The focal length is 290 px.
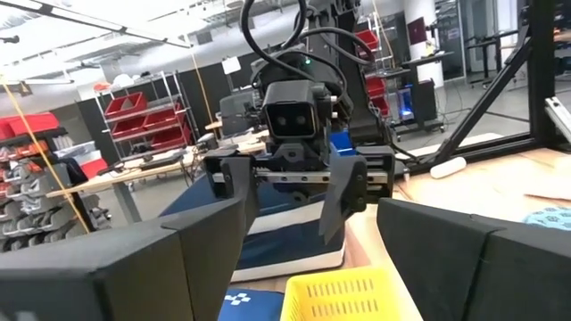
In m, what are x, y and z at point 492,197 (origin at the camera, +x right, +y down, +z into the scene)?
(0.359, 0.060, 0.501)

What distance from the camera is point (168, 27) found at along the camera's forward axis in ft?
14.848

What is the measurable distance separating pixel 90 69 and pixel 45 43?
593mm

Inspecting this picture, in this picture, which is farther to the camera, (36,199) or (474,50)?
(474,50)

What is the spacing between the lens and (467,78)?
13.684ft

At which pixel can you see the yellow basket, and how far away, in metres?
[343, 299], 0.328 metres

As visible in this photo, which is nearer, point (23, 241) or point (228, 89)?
point (23, 241)

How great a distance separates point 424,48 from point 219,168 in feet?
13.026

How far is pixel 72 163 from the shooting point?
2136mm

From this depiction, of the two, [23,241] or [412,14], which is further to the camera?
[412,14]

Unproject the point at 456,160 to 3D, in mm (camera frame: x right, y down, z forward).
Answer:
(373, -5, 636)

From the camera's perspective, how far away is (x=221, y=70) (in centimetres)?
462.9

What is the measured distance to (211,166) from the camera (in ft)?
0.936

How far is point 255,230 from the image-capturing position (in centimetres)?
37.7

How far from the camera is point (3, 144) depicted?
2.127 m

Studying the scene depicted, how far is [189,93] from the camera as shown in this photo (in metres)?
4.600

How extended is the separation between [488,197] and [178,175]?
420.5 cm

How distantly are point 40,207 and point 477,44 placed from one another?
534.4cm
